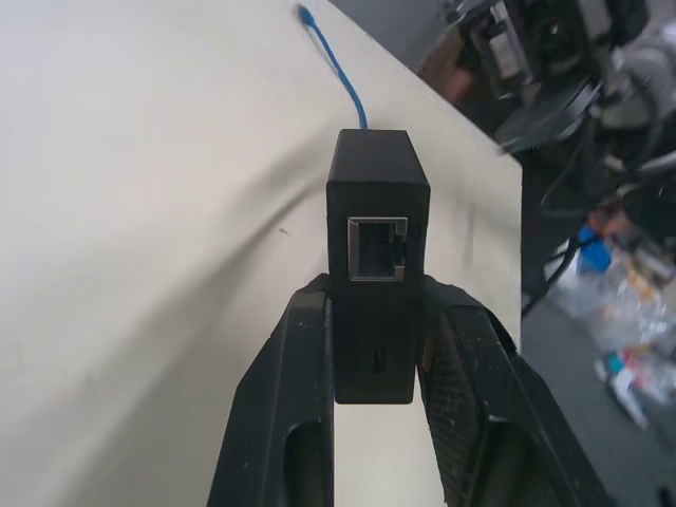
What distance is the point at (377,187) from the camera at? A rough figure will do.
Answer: 0.08 metres
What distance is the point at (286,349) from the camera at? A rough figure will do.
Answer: 0.07 metres
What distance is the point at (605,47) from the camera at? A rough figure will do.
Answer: 0.17 metres
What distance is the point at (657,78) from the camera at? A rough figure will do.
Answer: 0.25 metres
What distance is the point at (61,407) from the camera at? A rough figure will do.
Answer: 0.12 metres
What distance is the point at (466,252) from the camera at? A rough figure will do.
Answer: 0.33 metres
